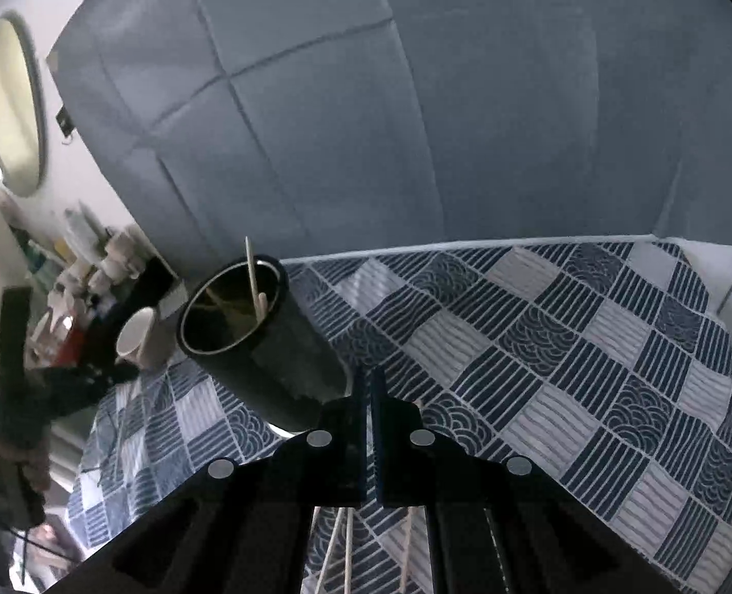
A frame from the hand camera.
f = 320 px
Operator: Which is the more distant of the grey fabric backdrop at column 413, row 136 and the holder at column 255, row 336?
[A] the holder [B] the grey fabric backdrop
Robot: B
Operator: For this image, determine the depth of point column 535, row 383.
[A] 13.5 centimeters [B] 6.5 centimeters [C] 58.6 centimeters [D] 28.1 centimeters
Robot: D
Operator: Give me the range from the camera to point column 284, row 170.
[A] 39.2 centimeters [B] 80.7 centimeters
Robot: A
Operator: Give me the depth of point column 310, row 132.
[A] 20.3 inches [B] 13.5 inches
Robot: B
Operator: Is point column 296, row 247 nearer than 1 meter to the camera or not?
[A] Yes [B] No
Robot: A
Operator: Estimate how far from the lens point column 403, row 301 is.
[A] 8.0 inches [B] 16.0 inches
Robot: B
